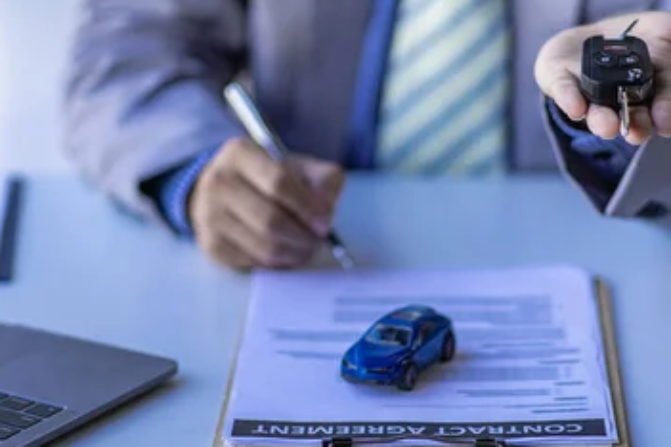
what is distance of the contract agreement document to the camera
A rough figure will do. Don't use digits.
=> One hundred thirty-three centimetres
